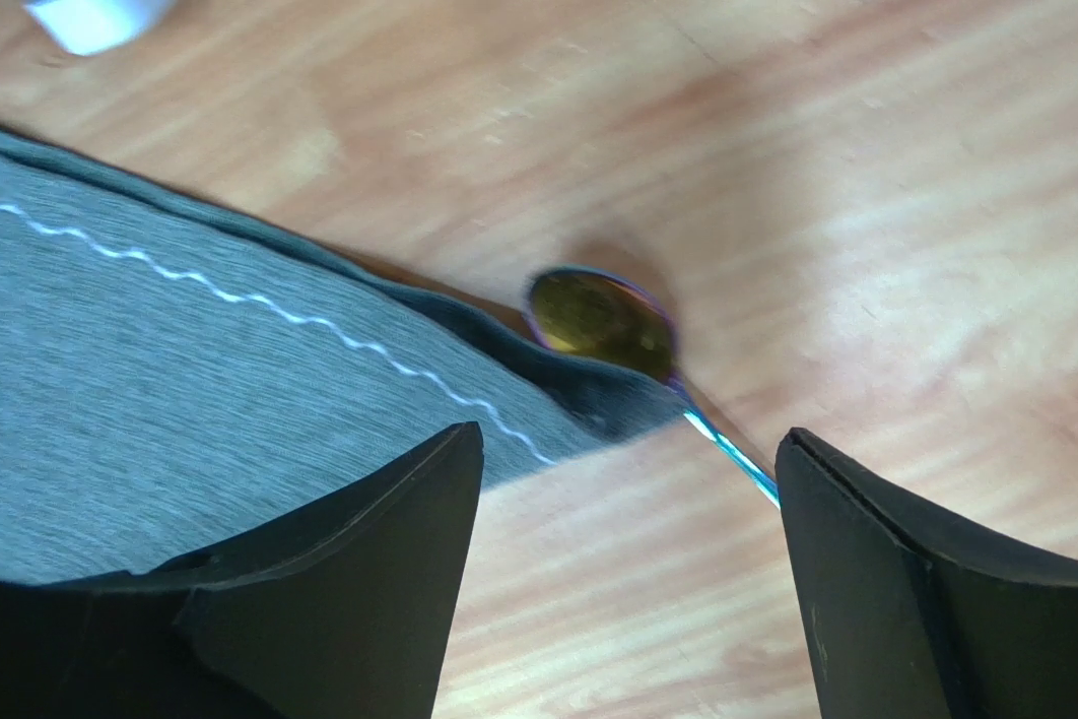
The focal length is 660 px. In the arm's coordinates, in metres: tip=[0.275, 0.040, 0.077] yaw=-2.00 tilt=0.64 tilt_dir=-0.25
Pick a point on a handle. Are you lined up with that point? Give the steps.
Handle: pixel (734, 452)
Where the gripper would land if lowered vertically: (651, 375)
Offset right in the picture ≈ 0.027 m
Offset up in the picture ≈ -0.027 m
Picture right, in the arm's axes = (cos(yaw), sin(yaw)) = (cos(-2.00), sin(-2.00)) = (-0.416, -0.909)
Picture up, in the arm's axes = (-sin(yaw), cos(yaw)) = (0.909, -0.416)
Move = offset right * picture right + offset up * picture up = 0.027 * (-0.416, -0.909) + (-0.027) * (0.909, -0.416) = (-0.036, -0.013) m
Target = tip + move = (0.275, 0.040) + (-0.036, -0.013) = (0.239, 0.027) m
Length of the move = sqrt((-0.036)^2 + (-0.013)^2) = 0.038 m
Lined up (within 0.02 m)? 0.038 >= 0.02, so no
